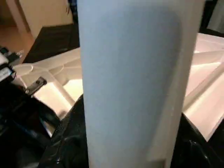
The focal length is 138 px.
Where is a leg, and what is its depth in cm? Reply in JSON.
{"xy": [129, 84], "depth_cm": 5.0}
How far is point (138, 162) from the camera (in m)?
0.064
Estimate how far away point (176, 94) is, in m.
0.054
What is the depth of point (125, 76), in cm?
4.9
